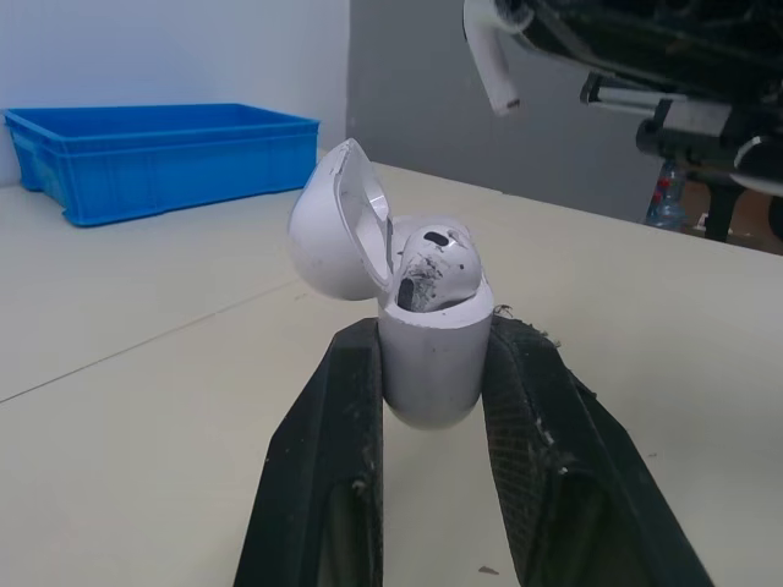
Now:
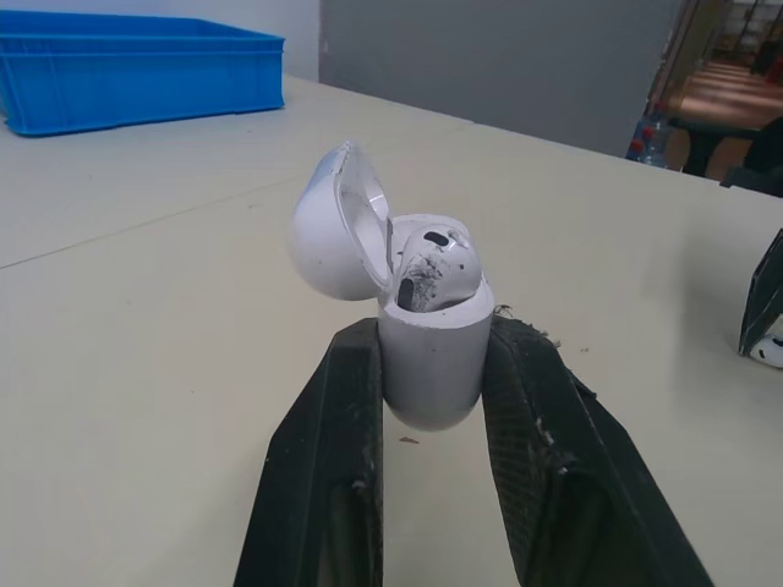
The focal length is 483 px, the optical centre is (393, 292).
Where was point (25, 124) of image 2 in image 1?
[81, 215]
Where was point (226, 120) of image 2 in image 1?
[264, 200]
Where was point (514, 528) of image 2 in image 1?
on the gripper
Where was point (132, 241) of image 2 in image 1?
[189, 337]
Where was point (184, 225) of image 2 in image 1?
[236, 318]
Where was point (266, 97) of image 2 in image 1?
[300, 176]
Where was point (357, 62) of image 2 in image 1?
[382, 134]
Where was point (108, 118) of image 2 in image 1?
[155, 204]
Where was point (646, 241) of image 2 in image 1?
[691, 319]
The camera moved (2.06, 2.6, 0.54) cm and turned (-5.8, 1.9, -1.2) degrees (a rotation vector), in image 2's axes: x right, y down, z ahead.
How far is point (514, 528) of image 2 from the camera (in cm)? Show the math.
Match in image 1: it moves with the camera, so can't triangulate
Depth ≈ 7.0 cm
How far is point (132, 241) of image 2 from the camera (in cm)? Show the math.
Match in image 1: (189, 337)
Lens distortion: small
Corrected for the turn = (189, 337) rotated by (5.8, -1.9, 1.2) degrees = (170, 284)
Disparity in y = 284 - 241 = 43 px
Pixels from centre = 284 - 292 = -8 px
Depth = (focal length · move down - pixels from centre · move ahead) / disparity = (483 · 2.6 - (-8) · 0.54) / 43 = (1255.8 - (-4.32)) / 43 = 1260.12 / 43 = 29.3 cm
